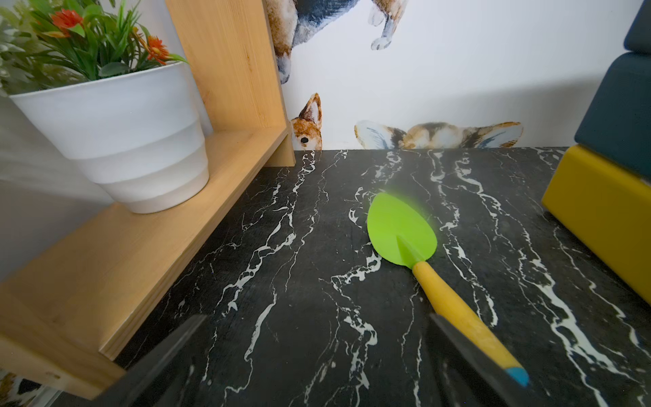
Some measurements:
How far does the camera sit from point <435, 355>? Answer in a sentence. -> Point <435, 355> lies at roughly 0.088 m from the camera.
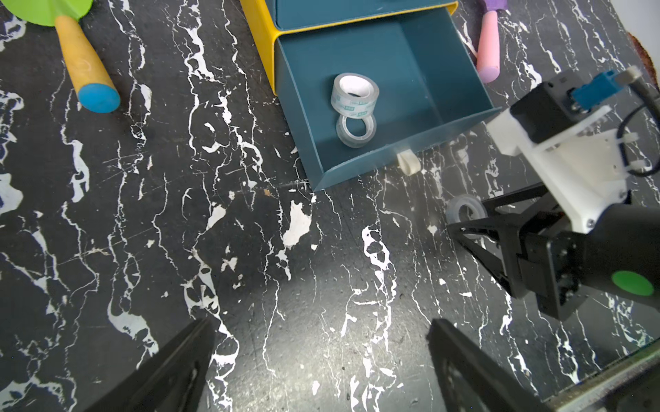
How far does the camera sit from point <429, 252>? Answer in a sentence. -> Point <429, 252> lies at roughly 0.242 m from the camera.
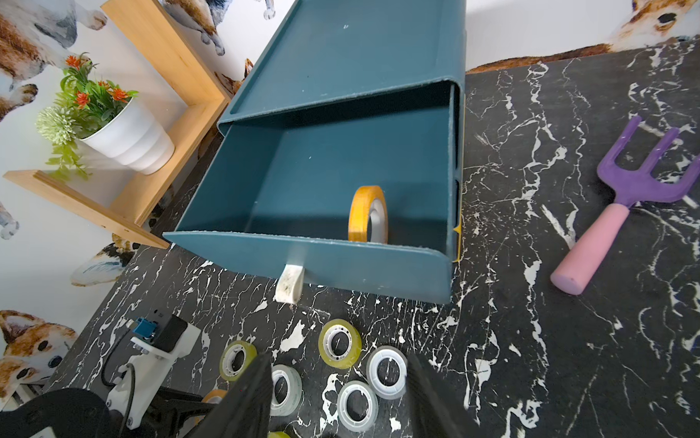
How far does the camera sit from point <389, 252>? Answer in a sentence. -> Point <389, 252> lies at roughly 0.112 m from the camera.
